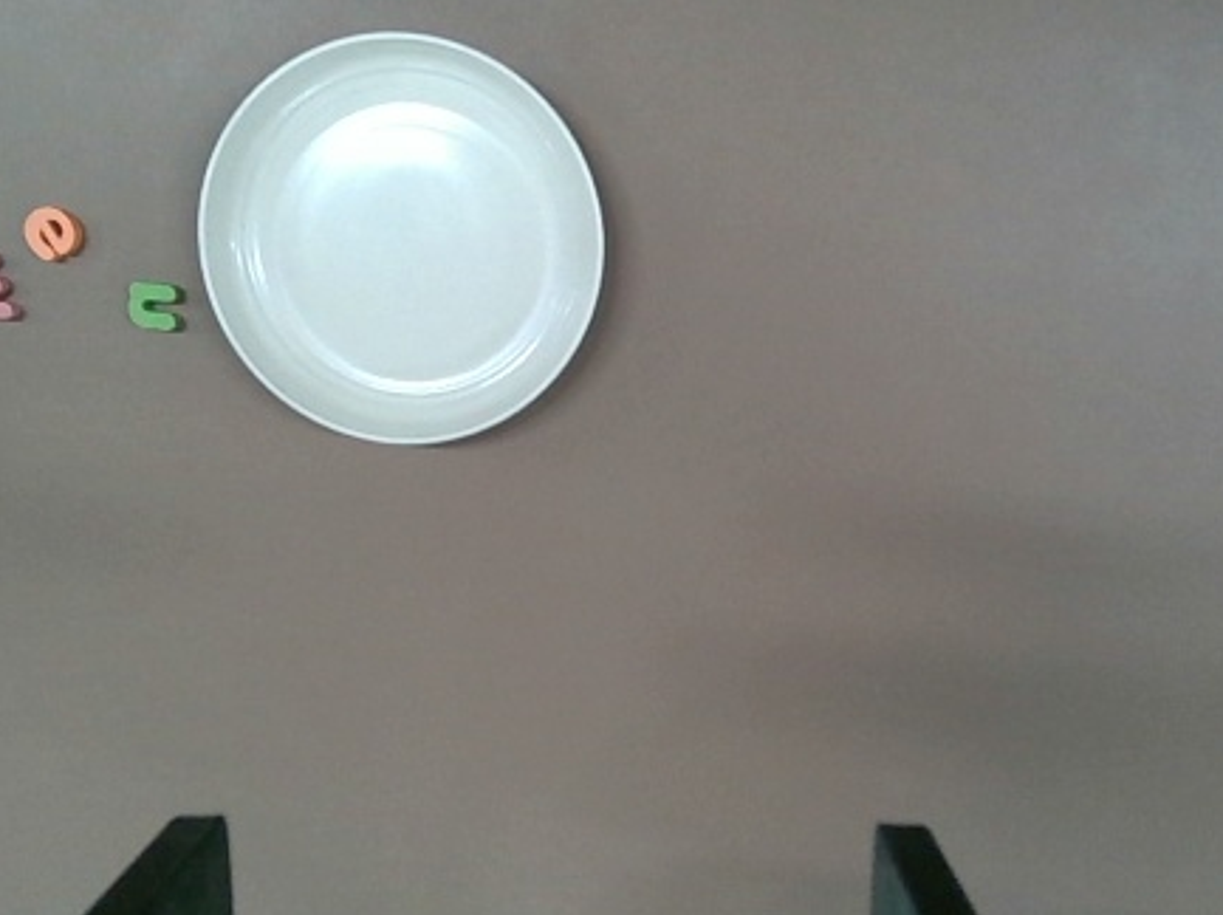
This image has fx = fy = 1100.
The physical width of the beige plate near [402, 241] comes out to 20.1 cm.
